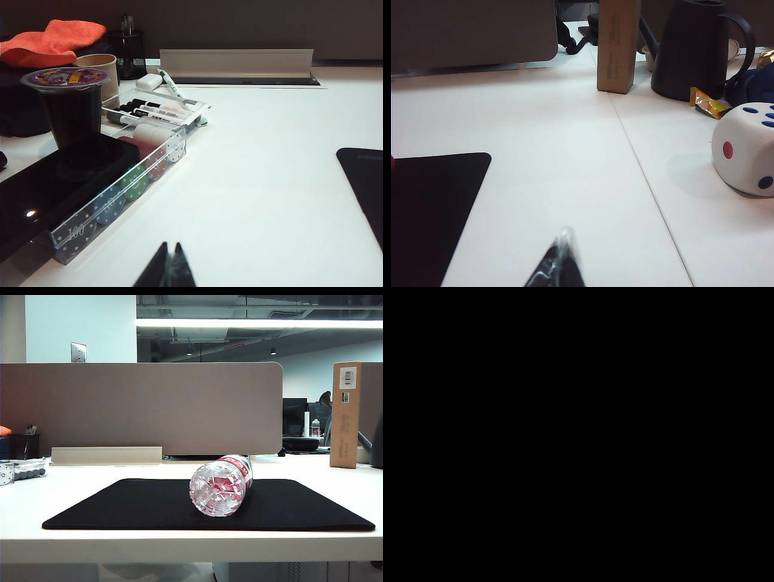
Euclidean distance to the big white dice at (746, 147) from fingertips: 25.6 cm
